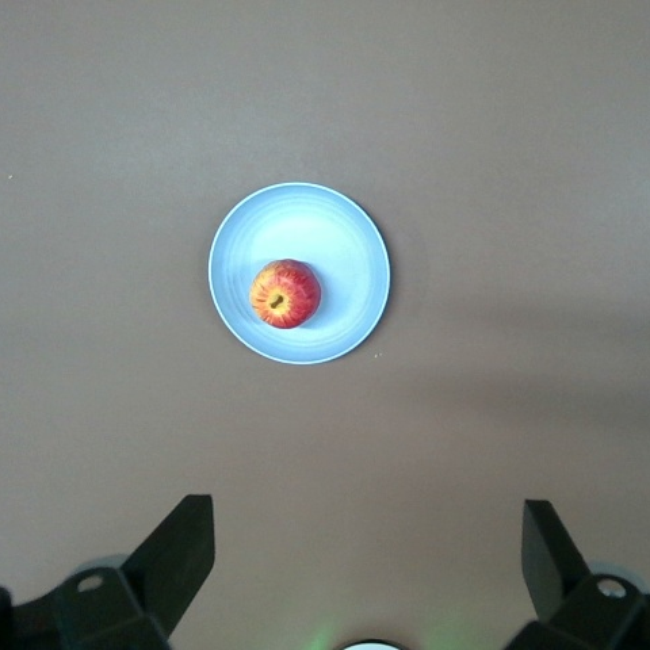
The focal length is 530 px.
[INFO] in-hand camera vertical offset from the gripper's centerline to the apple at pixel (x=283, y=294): Up: 6.6 cm.
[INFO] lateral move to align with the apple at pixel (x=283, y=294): Left: 11.2 cm.
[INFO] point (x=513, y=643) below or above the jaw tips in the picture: Below.
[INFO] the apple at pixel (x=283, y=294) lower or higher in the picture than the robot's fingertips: Higher.
